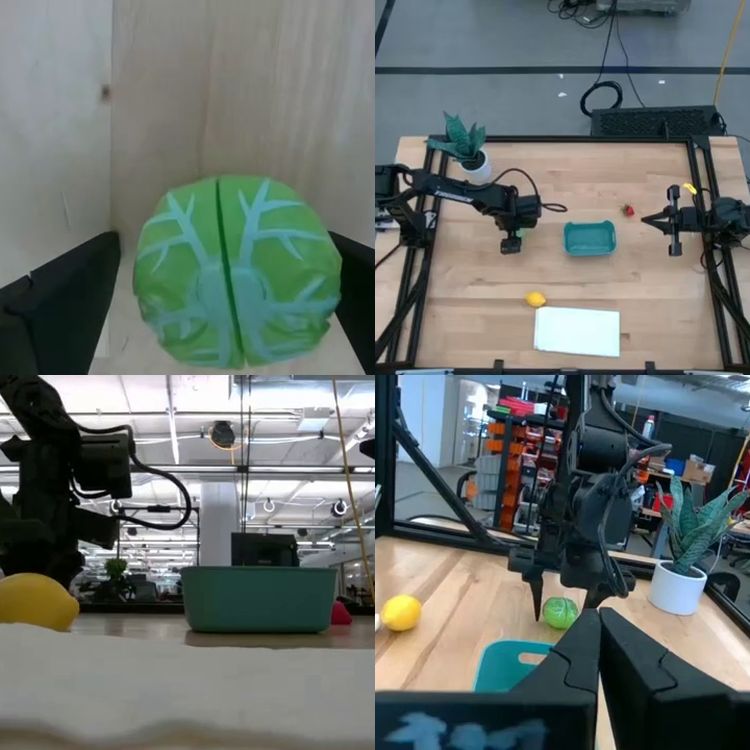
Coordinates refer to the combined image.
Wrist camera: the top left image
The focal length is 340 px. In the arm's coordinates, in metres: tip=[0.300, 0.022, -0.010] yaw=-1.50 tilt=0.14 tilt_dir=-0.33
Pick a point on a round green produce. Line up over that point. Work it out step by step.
Round green produce: at (236, 273)
Where the gripper would land: (219, 249)
Error right in the image ≈ 0.000 m
Error up in the image ≈ 0.008 m, ignoring height (the point only appears below the landing spot because of the viewpoint)
Image right, in the arm's axes = (cos(yaw), sin(yaw)) = (cos(-1.50), sin(-1.50)) = (0.071, -0.997)
Image up, in the arm's axes = (-sin(yaw), cos(yaw)) = (0.997, 0.071)
Move = error right · image right + error up · image up = 0.000 · (0.071, -0.997) + 0.008 · (0.997, 0.071) = (0.008, 0.001) m
Goal = tip + move = (0.300, 0.022) + (0.008, 0.001) = (0.308, 0.023) m
Distance to move = √(0.008² + 0.001²) = 0.008 m
Lined up before the move (within 0.02 m)? 0.008 < 0.02, so yes
